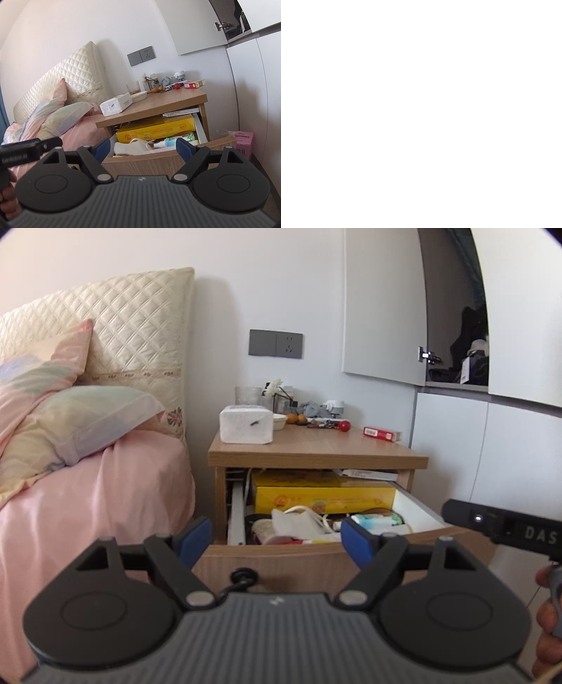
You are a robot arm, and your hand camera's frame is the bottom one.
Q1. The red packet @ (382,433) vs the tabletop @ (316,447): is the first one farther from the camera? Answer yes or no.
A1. Yes

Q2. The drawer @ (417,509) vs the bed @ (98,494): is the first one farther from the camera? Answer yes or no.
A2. Yes

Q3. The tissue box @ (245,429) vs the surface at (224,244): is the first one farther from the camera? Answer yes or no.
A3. No

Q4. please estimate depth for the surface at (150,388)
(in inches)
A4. 24.6 in

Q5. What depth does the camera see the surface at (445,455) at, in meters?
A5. 0.754 m

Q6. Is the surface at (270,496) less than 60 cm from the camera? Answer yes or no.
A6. Yes

